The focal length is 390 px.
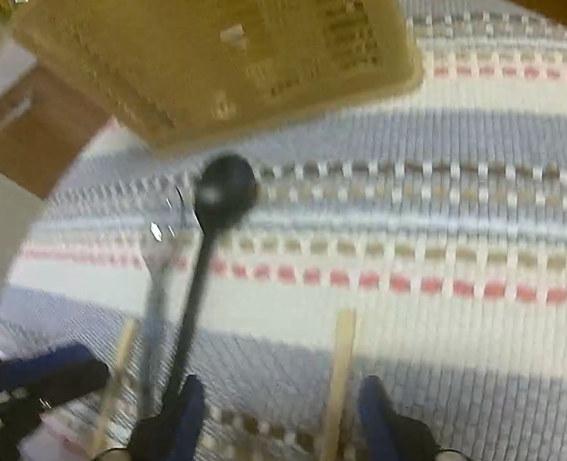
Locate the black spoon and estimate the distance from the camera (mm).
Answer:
(223, 188), 197 mm

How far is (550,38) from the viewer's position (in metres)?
0.173

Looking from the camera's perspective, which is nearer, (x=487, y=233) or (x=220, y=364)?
(x=487, y=233)

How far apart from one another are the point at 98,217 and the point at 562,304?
0.305 m

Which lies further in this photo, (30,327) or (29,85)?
(29,85)

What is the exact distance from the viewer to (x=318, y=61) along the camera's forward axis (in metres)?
0.182

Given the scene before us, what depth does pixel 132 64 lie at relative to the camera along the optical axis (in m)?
0.184

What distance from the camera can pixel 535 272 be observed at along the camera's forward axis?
0.131 metres

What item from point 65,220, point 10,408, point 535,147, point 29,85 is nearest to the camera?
point 10,408

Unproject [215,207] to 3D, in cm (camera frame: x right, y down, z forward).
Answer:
(-3.5, -1.2, 19.7)

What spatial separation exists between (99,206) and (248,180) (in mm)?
159

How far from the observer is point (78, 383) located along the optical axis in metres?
0.159

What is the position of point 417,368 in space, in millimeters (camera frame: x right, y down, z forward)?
(53, 52, 136)

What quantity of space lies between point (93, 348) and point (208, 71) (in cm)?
18.2

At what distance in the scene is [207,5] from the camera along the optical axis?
0.151 m

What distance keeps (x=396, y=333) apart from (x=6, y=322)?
350 millimetres

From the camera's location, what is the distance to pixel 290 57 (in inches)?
7.09

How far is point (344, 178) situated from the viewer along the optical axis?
0.630 feet
